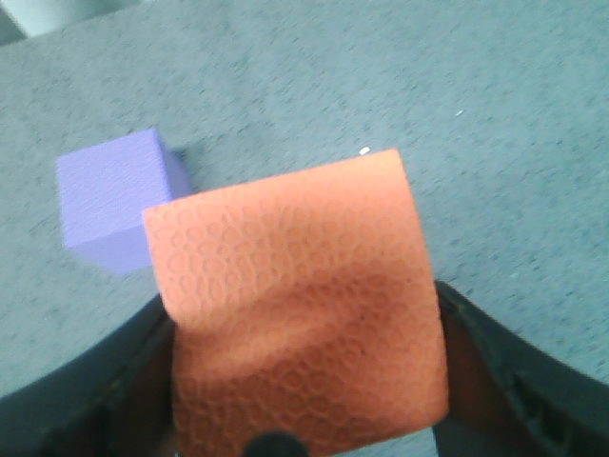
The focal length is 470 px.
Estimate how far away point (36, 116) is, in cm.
36.4
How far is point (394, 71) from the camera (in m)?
0.345
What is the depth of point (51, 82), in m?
0.376
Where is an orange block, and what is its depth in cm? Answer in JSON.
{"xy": [295, 280], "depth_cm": 9.7}
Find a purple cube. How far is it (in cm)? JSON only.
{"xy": [121, 176], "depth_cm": 26.3}
